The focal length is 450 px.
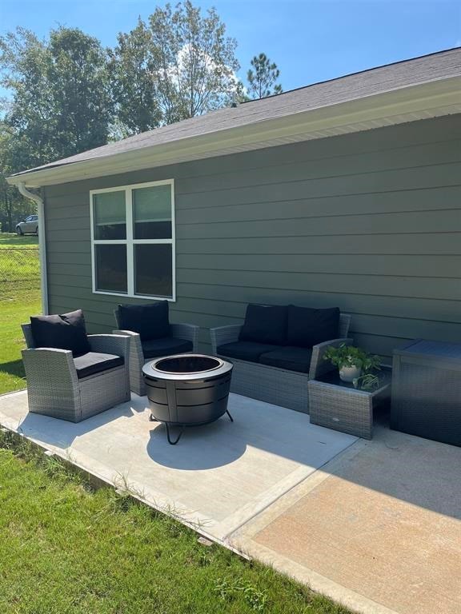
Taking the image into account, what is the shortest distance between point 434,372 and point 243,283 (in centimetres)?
232

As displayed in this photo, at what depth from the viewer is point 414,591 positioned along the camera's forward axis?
5.98 ft

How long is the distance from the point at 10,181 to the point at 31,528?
5.97 m

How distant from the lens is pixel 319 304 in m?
4.32

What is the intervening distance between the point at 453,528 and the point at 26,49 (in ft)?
105

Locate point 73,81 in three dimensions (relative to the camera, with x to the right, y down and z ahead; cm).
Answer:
(-917, -1313, 2608)

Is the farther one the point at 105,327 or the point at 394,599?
the point at 105,327

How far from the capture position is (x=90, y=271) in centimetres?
671

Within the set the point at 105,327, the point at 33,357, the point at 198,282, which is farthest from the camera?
the point at 105,327

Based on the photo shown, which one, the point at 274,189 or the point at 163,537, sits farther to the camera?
the point at 274,189

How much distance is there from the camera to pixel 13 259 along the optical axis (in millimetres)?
13383

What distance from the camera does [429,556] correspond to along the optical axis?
2029mm

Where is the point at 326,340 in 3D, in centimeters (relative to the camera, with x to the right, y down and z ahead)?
(85, 30, 396)

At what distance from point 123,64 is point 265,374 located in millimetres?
26666

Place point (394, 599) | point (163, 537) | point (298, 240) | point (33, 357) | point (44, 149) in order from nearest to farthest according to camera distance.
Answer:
point (394, 599) < point (163, 537) < point (33, 357) < point (298, 240) < point (44, 149)

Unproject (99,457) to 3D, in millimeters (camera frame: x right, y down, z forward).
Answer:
(-872, 1006, 2982)

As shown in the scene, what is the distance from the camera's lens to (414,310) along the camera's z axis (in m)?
3.75

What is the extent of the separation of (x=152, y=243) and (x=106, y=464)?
3469 millimetres

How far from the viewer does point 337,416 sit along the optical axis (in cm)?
340

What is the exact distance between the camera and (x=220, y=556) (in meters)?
2.02

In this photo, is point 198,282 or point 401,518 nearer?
point 401,518

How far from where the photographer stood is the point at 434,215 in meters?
3.59

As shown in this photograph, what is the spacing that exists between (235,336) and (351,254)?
139 cm
